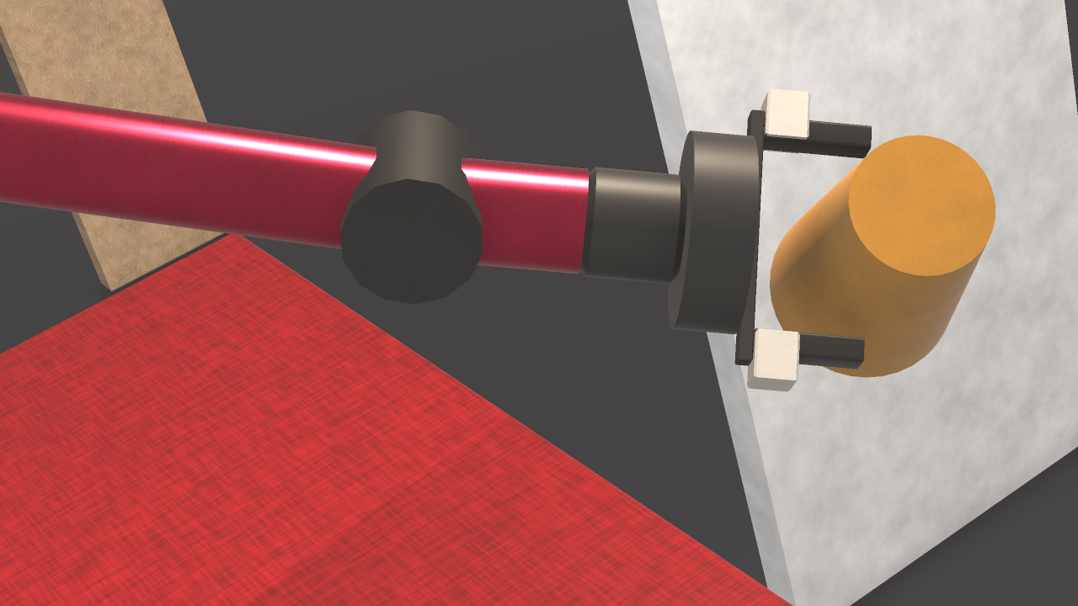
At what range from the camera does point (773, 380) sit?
31.44 inches

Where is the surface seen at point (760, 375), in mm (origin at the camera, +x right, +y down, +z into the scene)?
(88, 29, 796)

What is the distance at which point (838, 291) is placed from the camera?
31.69 inches

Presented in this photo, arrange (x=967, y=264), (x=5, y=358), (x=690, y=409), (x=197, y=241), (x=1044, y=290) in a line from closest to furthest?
(x=967, y=264) < (x=5, y=358) < (x=1044, y=290) < (x=690, y=409) < (x=197, y=241)

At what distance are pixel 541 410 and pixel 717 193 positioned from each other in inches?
88.49

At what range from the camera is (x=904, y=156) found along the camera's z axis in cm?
77.4

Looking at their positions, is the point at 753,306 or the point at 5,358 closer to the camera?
the point at 753,306

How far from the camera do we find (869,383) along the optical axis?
7.787 ft

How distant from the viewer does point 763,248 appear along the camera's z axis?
220.8 cm

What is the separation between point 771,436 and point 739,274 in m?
1.55

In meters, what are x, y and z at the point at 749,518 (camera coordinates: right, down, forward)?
(0.282, 0.289, 2.682)

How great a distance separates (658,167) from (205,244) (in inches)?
34.24

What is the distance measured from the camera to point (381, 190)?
78.0cm

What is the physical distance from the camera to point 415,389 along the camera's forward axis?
1.47 m

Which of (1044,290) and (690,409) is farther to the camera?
(690,409)

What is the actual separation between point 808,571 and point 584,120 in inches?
61.63

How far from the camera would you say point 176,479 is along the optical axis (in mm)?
1442

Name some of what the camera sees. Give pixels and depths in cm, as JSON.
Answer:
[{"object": "cup", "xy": [887, 252], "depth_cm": 76.3}]
